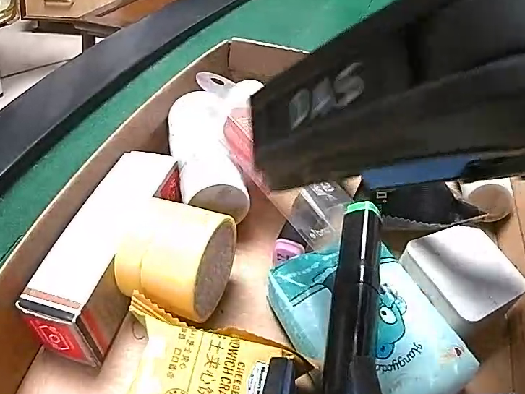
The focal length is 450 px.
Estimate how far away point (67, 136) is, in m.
0.232
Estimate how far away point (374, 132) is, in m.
0.063
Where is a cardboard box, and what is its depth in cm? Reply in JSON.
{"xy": [72, 305], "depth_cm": 12.6}
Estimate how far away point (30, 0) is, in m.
1.816
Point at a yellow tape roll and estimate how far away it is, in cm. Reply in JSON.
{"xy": [177, 256], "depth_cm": 13.8}
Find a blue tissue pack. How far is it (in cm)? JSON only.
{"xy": [426, 363], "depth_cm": 14.9}
